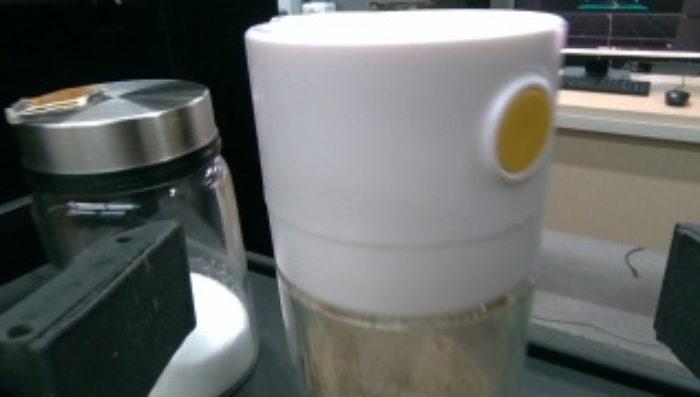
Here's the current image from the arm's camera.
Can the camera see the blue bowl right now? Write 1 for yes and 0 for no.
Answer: 0
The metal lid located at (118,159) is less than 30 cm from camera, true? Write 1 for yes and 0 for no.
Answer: 1
